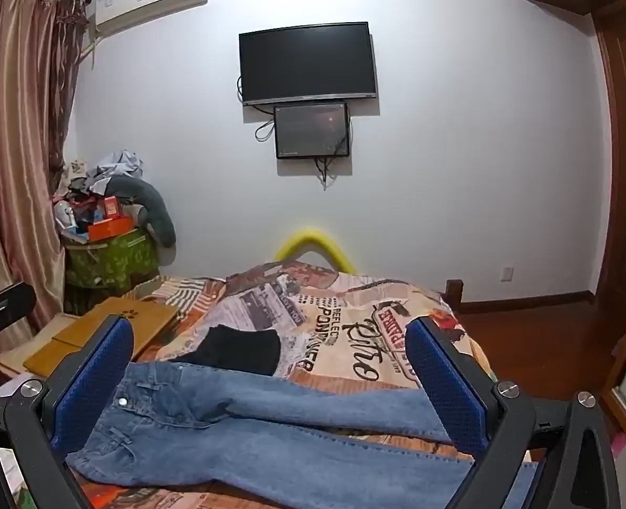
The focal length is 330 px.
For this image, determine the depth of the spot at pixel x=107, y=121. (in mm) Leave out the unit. 1762
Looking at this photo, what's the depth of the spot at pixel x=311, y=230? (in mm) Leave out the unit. 1871
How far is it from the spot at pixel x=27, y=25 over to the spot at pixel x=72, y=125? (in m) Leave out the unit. 0.875
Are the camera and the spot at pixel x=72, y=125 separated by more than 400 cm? nope
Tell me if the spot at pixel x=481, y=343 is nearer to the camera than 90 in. yep
